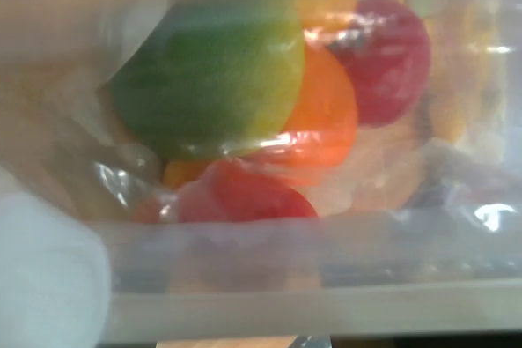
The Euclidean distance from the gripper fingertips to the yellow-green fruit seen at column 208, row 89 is 3 in.
